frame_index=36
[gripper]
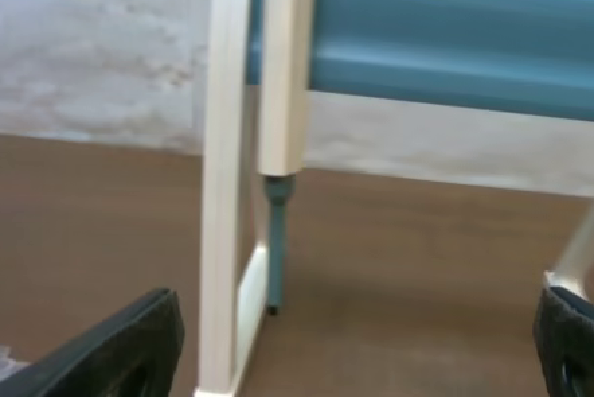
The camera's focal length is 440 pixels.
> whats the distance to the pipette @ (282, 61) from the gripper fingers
about 0.160 m
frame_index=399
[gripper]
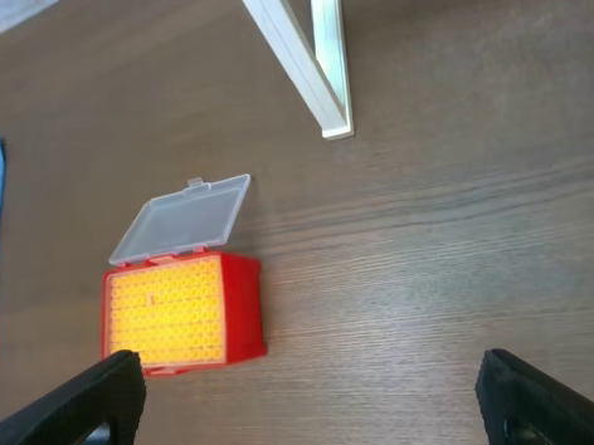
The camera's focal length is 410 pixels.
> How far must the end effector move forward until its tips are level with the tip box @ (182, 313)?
about 0.172 m
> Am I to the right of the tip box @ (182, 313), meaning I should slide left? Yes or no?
yes
